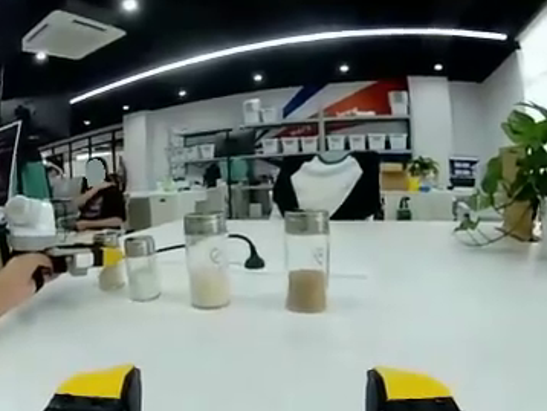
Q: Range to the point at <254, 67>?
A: 201.2 in.
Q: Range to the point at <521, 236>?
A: 26.4 in.
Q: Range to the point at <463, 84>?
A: 170.5 in.
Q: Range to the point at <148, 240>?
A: 16.8 in.
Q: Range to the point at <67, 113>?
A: 68.4 in.
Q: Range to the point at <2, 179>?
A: 23.8 in.
